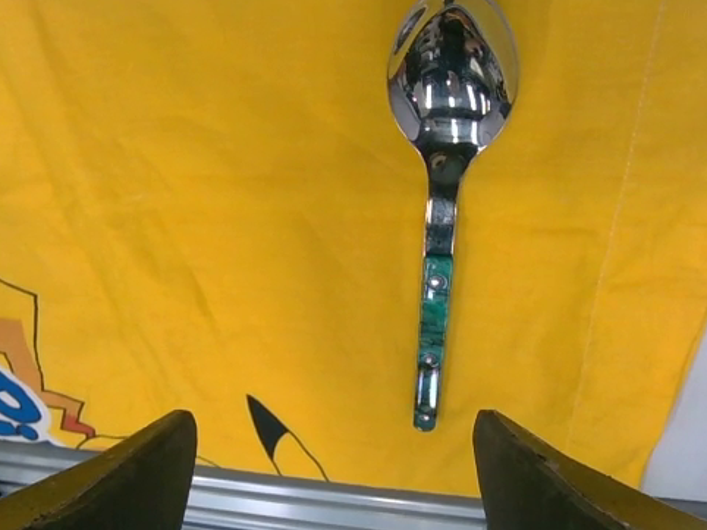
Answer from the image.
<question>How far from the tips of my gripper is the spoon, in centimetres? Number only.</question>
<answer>11.0</answer>
